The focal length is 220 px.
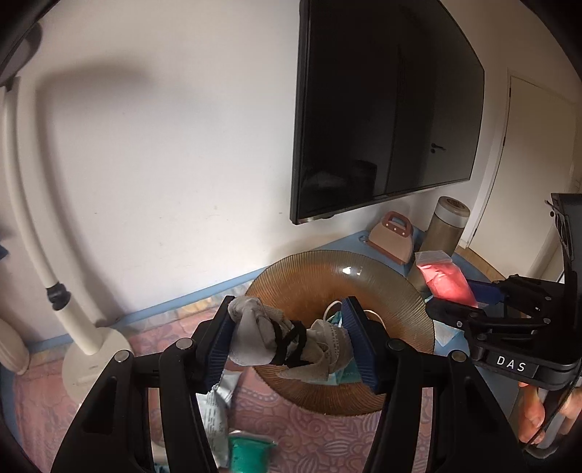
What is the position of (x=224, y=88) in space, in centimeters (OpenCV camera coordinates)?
(-8.6, -20.8, 24.1)

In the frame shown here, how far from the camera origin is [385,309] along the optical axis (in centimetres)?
33.3

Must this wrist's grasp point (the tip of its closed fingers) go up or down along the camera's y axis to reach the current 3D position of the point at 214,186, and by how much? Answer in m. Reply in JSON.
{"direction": "up", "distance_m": 0.119}

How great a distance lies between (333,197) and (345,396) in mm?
266

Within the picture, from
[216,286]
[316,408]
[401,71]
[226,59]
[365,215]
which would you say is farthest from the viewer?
[365,215]

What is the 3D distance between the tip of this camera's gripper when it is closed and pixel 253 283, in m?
0.18

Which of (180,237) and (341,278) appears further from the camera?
(341,278)

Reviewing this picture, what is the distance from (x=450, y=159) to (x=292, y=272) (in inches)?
22.96

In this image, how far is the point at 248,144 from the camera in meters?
0.31

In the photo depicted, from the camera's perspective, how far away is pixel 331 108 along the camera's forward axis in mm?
232

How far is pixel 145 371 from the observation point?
0.06 meters

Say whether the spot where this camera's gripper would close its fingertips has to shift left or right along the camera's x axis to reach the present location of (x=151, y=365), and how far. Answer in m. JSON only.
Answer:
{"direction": "left", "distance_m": 0.050}

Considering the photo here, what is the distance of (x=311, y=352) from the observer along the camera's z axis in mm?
90

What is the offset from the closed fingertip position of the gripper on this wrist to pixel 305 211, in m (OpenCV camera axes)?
(0.023, -0.077, 0.165)

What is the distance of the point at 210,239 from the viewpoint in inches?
14.05

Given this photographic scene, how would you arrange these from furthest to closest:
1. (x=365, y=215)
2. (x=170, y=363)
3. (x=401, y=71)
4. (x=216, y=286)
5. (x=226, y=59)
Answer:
(x=365, y=215), (x=216, y=286), (x=401, y=71), (x=226, y=59), (x=170, y=363)

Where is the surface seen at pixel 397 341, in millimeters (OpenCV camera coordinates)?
(43, 38, 74)

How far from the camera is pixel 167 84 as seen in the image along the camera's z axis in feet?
0.65

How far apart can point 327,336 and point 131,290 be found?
360 millimetres

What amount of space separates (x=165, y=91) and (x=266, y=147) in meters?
0.18

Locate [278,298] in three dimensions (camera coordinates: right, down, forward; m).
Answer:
(-0.015, 0.087, 0.345)

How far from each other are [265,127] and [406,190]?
315mm

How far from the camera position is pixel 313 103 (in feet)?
0.71

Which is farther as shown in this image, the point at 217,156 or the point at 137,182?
the point at 217,156

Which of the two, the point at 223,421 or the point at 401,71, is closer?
the point at 223,421

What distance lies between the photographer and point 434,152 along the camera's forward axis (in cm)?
42.9

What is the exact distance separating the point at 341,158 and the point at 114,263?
0.37 m
